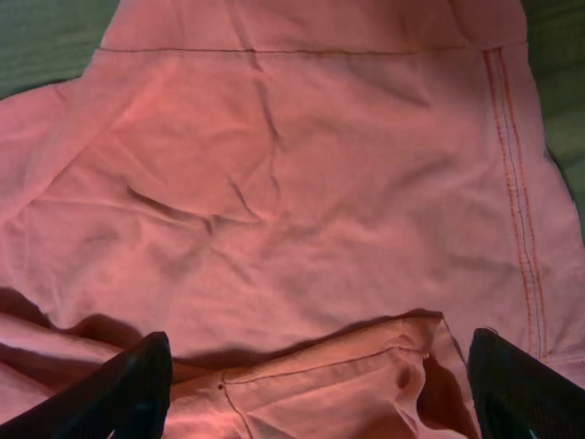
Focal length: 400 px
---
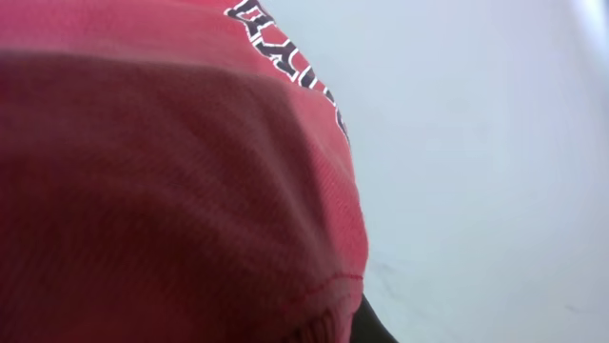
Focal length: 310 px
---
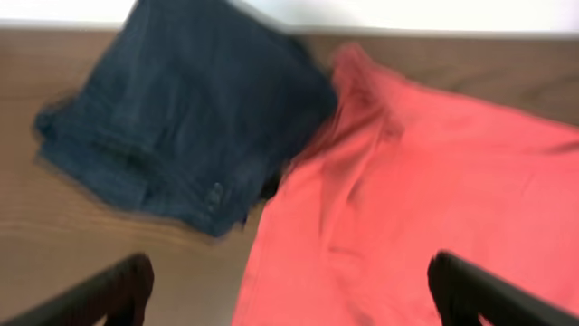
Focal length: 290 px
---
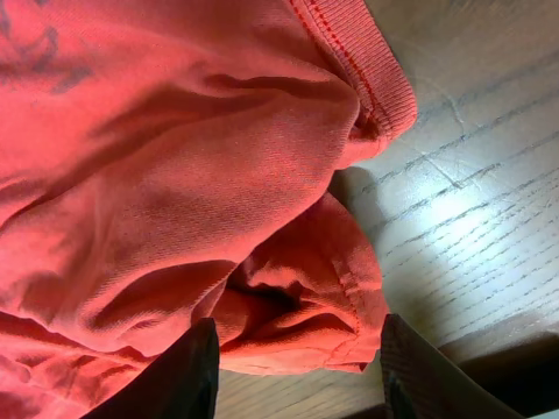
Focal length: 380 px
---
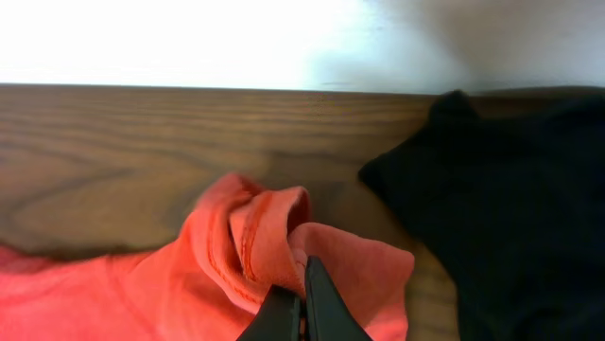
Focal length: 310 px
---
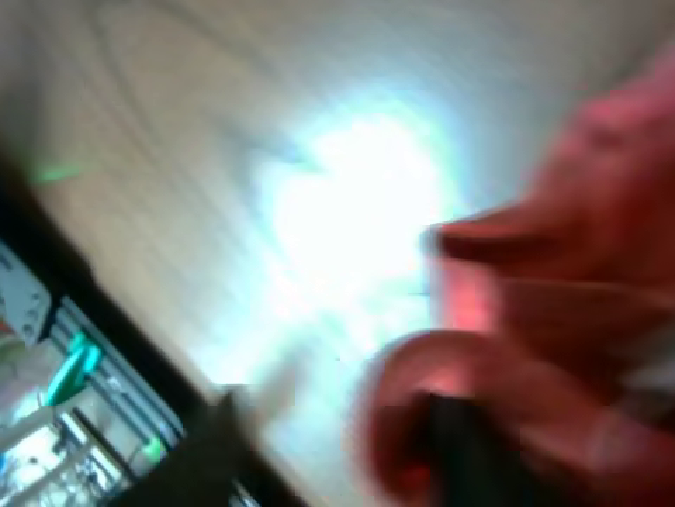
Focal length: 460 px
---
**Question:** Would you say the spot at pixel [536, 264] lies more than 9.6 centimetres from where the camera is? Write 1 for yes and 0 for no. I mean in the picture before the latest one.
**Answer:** 1

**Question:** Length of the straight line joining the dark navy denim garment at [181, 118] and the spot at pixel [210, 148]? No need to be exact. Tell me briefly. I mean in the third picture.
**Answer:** Around 6 centimetres, point to point.

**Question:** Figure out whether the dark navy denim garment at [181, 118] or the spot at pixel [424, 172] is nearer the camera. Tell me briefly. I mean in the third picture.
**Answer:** Looks like the dark navy denim garment at [181, 118].

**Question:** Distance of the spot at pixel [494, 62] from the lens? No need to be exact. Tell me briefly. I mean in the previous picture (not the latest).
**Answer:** Depth: 19 centimetres.

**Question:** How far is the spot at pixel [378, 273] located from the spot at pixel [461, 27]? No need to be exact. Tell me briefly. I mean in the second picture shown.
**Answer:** Estimated: 24 centimetres.

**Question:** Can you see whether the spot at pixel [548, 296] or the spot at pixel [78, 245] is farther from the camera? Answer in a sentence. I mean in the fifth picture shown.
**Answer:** The more distant is the spot at pixel [78, 245].

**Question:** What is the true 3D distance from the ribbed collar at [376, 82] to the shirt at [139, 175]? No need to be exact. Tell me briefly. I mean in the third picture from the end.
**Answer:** About 10 centimetres.

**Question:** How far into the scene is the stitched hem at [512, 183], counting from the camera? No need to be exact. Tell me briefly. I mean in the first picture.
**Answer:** Approximately 19 centimetres.

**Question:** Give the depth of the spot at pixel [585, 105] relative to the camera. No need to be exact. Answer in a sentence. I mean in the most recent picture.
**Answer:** It's 15 centimetres away.

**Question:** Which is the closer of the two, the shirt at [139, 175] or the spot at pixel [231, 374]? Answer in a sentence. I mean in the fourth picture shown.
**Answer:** That would be the shirt at [139, 175].

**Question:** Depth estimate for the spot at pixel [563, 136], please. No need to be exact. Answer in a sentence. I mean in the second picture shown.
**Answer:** It's 22 centimetres away.

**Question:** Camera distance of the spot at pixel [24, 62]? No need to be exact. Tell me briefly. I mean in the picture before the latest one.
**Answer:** Estimated at 23 centimetres.

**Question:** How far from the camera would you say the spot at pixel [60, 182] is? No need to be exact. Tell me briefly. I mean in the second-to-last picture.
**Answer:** Somewhere near 23 centimetres.

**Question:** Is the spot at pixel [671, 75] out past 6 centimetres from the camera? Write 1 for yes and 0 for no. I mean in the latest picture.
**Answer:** 1

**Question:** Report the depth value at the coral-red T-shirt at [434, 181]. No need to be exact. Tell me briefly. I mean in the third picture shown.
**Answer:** Looks like 39 centimetres.

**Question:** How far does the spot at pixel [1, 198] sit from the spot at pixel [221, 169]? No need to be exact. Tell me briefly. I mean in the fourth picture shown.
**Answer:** Close to 12 centimetres.

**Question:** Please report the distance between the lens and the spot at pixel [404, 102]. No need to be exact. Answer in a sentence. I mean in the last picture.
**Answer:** The camera is 18 centimetres from the spot at pixel [404, 102].

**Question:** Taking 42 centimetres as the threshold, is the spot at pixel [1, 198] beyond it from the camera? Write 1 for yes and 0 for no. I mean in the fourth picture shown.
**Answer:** 0

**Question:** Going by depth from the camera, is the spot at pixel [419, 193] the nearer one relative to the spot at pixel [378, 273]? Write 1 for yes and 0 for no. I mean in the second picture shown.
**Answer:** 1

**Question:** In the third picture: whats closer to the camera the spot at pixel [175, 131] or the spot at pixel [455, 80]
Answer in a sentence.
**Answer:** Pretty sure it's the spot at pixel [175, 131].

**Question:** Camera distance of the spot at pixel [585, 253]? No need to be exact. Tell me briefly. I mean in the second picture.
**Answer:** Looks like 25 centimetres.

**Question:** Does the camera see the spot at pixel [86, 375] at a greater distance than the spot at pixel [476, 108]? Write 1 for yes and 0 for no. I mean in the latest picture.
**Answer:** 1

